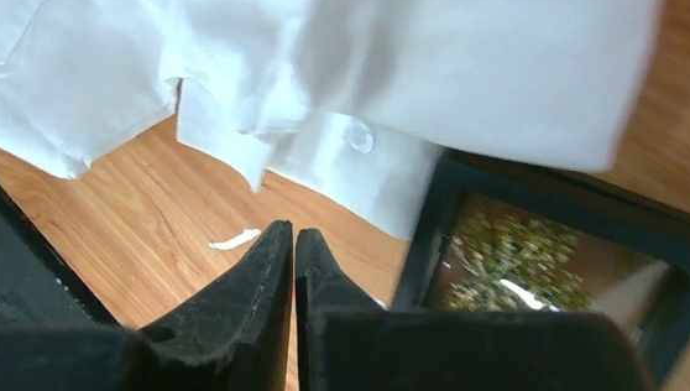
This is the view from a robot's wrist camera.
Guess how far the surface at 100,12 is from the lens. Reply in plain English. Answer: Around 0.196 m.
Tell me the distance from the viewpoint to the surface at 414,27. Reply in plain English. Answer: Approximately 0.096 m.
From the camera, how far is the surface at 632,183? Reply in plain English. Answer: Roughly 0.141 m.
